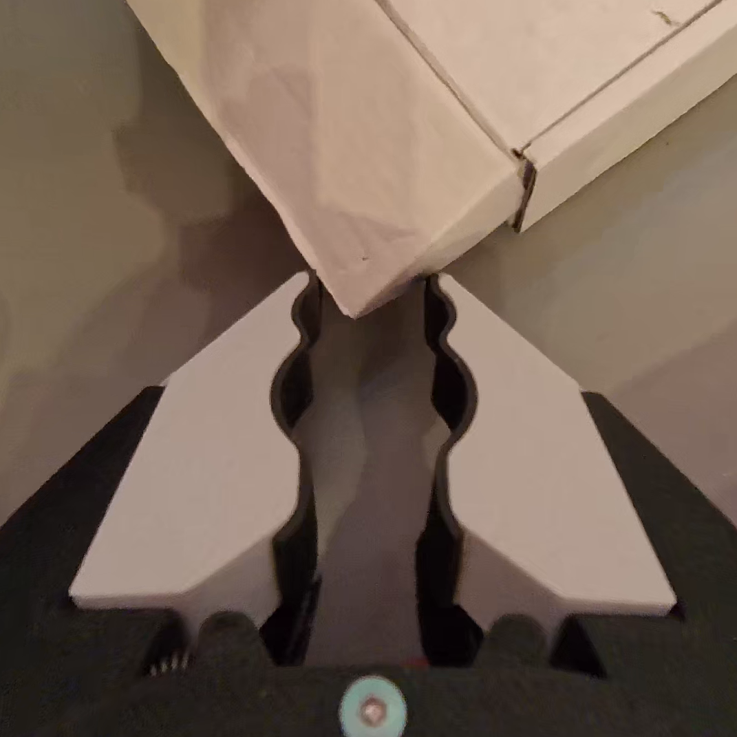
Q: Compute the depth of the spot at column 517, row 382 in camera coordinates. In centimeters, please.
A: 9.6 centimetres.
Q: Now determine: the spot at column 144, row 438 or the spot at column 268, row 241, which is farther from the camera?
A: The spot at column 268, row 241.
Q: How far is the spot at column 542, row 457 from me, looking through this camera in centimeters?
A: 8.2 centimetres.
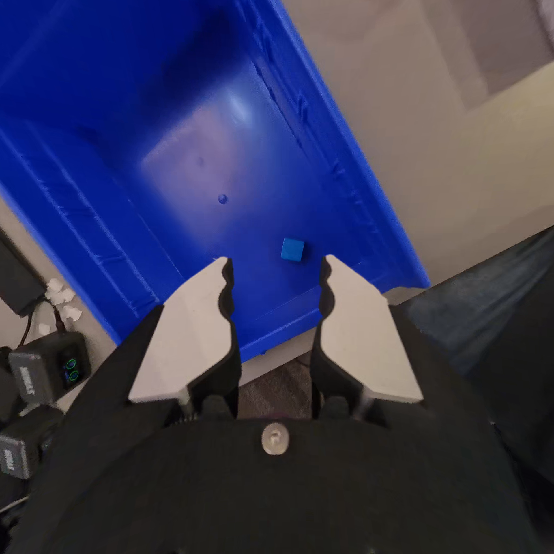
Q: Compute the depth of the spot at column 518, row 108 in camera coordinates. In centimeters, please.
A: 19.1 centimetres.
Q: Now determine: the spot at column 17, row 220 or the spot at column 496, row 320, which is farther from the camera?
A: The spot at column 17, row 220.
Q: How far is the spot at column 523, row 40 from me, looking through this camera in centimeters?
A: 18.1 centimetres.
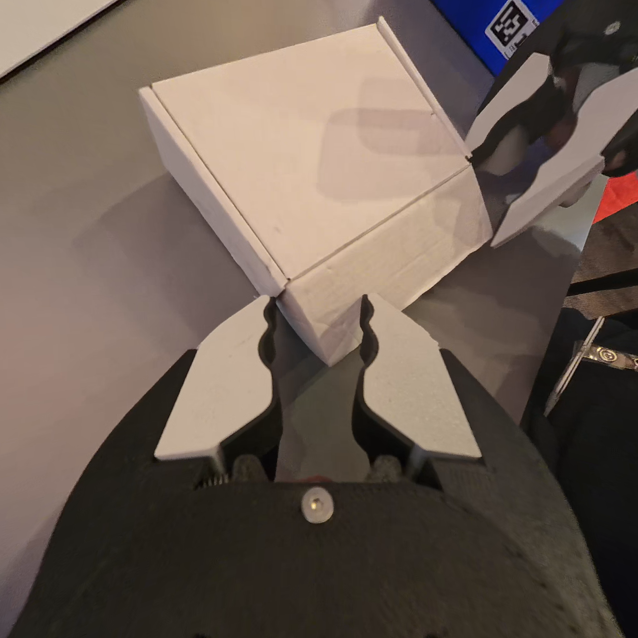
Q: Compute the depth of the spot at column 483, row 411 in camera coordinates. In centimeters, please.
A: 7.0 centimetres.
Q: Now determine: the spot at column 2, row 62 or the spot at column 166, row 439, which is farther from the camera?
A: The spot at column 2, row 62.
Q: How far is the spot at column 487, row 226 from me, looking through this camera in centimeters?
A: 18.7 centimetres.
